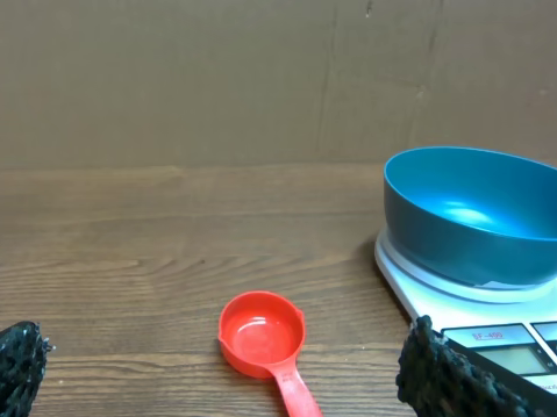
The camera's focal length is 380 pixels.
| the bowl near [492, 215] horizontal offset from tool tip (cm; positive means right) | 26.5 |
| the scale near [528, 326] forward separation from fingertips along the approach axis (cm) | 14.8 |
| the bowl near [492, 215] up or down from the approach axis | down |
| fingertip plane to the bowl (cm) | 26.6 |
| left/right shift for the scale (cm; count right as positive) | 23.0 |
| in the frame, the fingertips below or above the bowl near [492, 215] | below |
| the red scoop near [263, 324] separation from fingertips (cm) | 21.9 |
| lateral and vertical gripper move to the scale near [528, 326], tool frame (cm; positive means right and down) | 23.0, 13.5 |
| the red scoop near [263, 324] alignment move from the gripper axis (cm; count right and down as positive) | 2.8, 14.5 |
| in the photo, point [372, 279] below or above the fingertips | above |
